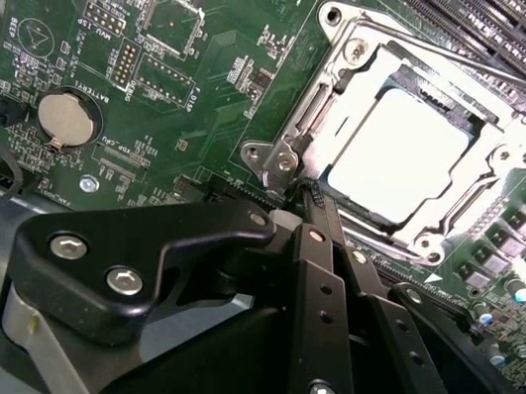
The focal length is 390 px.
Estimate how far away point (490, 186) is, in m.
0.158
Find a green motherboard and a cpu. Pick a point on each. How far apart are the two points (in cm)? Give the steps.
Green motherboard: pixel (205, 59), depth ≈ 14.0 cm
Cpu: pixel (403, 148), depth ≈ 14.7 cm
Difference in the image plane ≈ 7.9 cm
Depth difference = 14.7 − 14.0 = 0.7 cm
Straight-line distance = √(difference in the image plane² + depth difference²) = √(7.9² + 0.7²) = 7.9 cm
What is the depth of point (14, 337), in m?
0.078
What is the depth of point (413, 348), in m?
0.088
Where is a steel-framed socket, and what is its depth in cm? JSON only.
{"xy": [294, 119], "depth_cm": 14.5}
